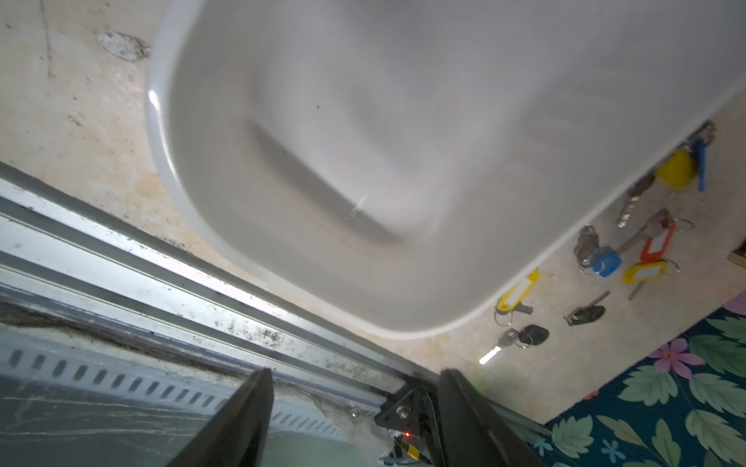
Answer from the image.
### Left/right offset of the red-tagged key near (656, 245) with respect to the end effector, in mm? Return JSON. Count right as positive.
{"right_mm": 307}

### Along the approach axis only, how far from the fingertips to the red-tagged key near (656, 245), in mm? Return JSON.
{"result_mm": 176}

